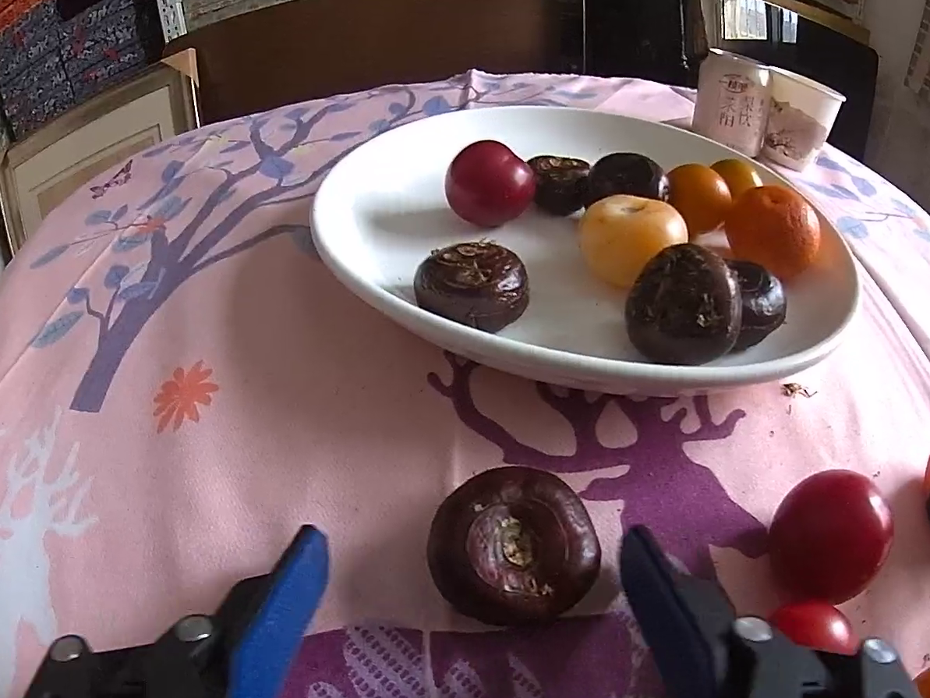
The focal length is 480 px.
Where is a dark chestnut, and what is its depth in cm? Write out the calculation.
Position in the image: (510, 543)
Opposite edges: (433, 579), (588, 517)
Span in the image = sqrt((588 - 433)^2 + (579 - 517)^2) = 167 px
Real span: about 4.0 cm
Depth = focal length * real span / span in the image = 480 * 4.0 / 167 = 11.5 cm
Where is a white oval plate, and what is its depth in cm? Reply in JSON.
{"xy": [381, 212], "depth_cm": 21.6}
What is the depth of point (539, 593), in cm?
10.3
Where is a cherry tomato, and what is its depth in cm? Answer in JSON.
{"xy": [831, 529], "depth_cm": 9.3}
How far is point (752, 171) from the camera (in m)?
0.203
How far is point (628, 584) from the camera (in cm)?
10.6
